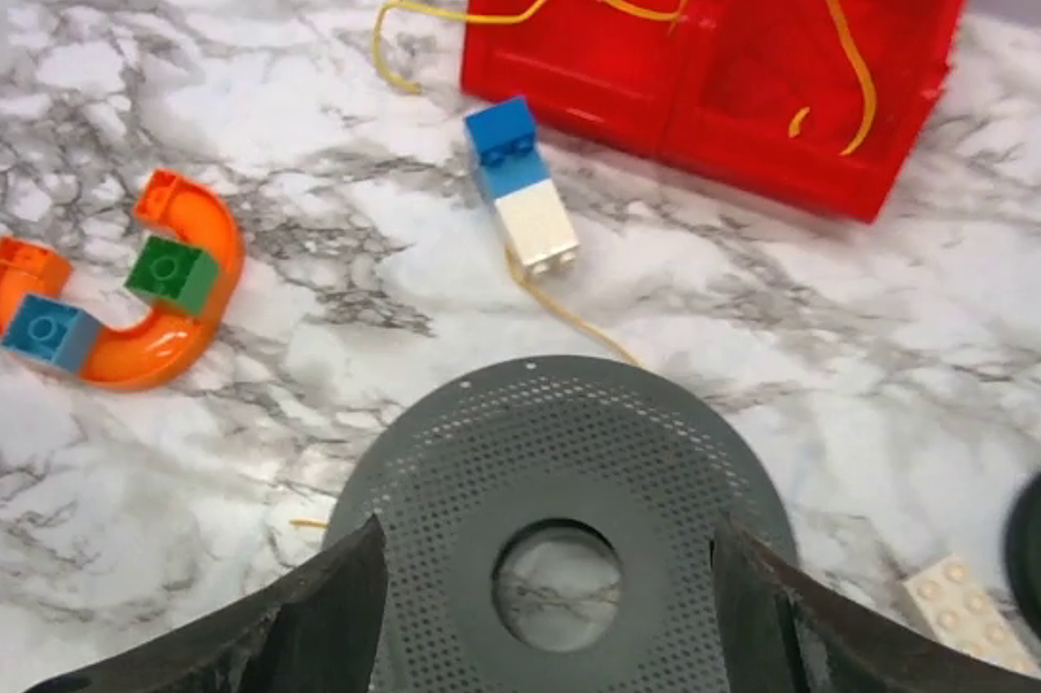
After applying np.flipud to the image, which would appear lower, the blue-and-white block at column 528, row 184 or the black perforated spool?

the blue-and-white block

In a mirrored copy of this image, which would be further right, the beige studded brick at column 967, row 611 or the black perforated spool?

the black perforated spool

If a vertical line is drawn on the image halfway between the beige studded brick at column 967, row 611 and the blue-and-white block at column 528, row 184, is the beige studded brick at column 967, row 611 to its left or right?

right

